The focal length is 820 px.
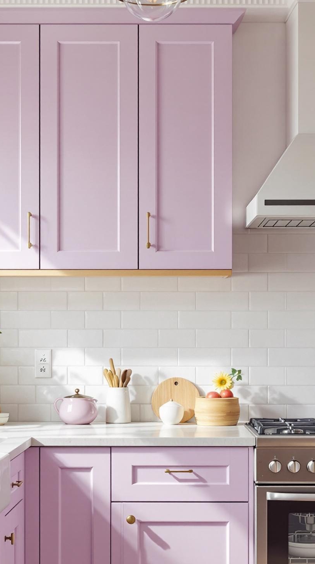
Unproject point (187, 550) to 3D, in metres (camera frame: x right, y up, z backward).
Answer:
(0.12, -1.05, -3.15)

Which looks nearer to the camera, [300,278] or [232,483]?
[232,483]

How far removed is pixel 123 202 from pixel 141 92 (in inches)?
18.6

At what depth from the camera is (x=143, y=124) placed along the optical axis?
353cm

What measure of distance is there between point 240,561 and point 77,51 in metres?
2.21

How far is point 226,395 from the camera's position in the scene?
3563 mm

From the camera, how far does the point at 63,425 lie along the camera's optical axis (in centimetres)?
355

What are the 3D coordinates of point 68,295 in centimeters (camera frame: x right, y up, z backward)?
(-41, -7, -380)

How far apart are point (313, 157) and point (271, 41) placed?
2.30 ft

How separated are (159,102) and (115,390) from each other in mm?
1256

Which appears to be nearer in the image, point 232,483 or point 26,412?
point 232,483

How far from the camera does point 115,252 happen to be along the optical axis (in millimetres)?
3500

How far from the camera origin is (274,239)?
382cm

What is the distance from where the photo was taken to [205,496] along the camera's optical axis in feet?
10.4

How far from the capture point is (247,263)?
12.5 ft

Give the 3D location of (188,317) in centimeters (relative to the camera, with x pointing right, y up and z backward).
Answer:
(14, -17, -379)

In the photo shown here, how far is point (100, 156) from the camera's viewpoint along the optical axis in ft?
11.6

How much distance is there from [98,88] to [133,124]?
0.22 meters

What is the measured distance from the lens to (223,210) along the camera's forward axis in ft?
11.5

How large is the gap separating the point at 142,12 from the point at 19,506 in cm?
185
